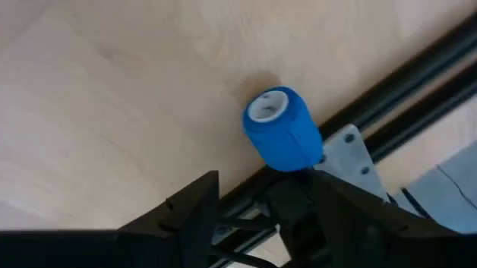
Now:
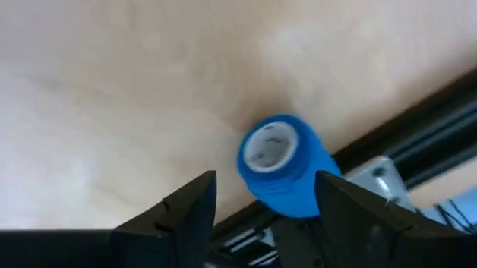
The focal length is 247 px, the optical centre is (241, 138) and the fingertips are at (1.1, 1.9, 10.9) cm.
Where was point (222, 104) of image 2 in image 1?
[229, 79]
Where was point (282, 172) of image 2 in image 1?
[277, 121]
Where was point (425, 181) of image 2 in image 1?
[387, 153]
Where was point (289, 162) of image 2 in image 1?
[285, 113]
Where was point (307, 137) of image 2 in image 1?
[296, 98]
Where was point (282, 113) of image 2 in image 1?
[276, 86]
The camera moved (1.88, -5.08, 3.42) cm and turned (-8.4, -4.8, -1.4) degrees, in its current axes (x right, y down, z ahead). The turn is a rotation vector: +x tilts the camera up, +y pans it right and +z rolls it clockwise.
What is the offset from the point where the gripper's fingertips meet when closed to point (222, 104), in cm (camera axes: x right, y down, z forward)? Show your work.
Same point in image 1: (229, 79)
Lens distortion: small
Without the rotation = (229, 79) rotated by (8.4, 4.8, 1.4) degrees = (252, 39)
Shift in y = 39 − 104 = -65 px
Pixels from centre = 39 − 138 = -99 px
Depth = (focal length × move down − pixels from centre × move ahead) ÷ shift = (247 × (-5.08) − (-99) × 3.42) ÷ (-65) = (-1254.76 − (-338.58)) ÷ (-65) = -916.18 ÷ (-65) = 14.1 cm
Right of the camera = (x − centre x) × depth ÷ focal length = (222 − 241) × 14.1 ÷ 247 = -1.1 cm
Down from the camera = (y − centre y) × depth ÷ focal length = (104 − 138) × 14.1 ÷ 247 = -1.9 cm
Offset = (right, down, depth) − fingertips = (-1.1, -1.9, 14.1) − (1.1, 1.9, 10.9) = (-2.2, -3.8, 3.2) cm
Would the fingertips close on that exact spot? no
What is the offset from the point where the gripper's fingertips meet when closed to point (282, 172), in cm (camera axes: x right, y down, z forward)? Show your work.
Same point in image 1: (277, 121)
Lens distortion: small
Without the rotation = (277, 121) rotated by (8.4, 4.8, 1.4) degrees = (300, 85)
Shift in y = 85 − 172 = -87 px
Pixels from centre = 85 − 138 = -53 px
Depth = (focal length × move down − pixels from centre × move ahead) ÷ shift = (247 × (-5.08) − (-53) × 3.42) ÷ (-87) = (-1254.76 − (-181.26)) ÷ (-87) = -1073.5 ÷ (-87) = 12.3 cm
Right of the camera = (x − centre x) × depth ÷ focal length = (282 − 241) × 12.3 ÷ 247 = 2.0 cm
Down from the camera = (y − centre y) × depth ÷ focal length = (172 − 138) × 12.3 ÷ 247 = 1.7 cm
Offset = (right, down, depth) − fingertips = (2.0, 1.7, 12.3) − (1.1, 1.9, 10.9) = (0.9, -0.2, 1.4) cm
Would the fingertips close on that exact spot? maybe
